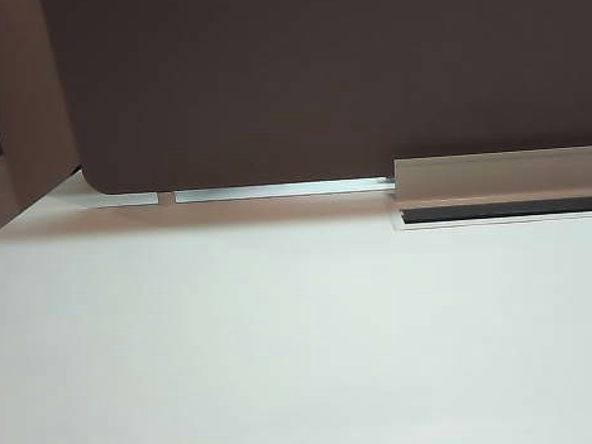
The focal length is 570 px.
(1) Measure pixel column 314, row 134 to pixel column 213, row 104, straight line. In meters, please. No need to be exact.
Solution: 0.14 metres.
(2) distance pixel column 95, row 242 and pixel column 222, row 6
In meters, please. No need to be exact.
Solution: 0.33 metres.
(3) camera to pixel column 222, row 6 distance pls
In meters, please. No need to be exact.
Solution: 0.74 metres.
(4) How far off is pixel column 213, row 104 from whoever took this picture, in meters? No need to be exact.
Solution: 0.79 metres.
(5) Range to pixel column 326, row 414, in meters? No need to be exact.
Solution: 0.38 metres.
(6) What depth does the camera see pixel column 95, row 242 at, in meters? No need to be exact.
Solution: 0.73 metres.
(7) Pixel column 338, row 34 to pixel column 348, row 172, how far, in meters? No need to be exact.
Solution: 0.19 metres.
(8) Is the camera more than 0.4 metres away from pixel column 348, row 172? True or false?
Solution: True.
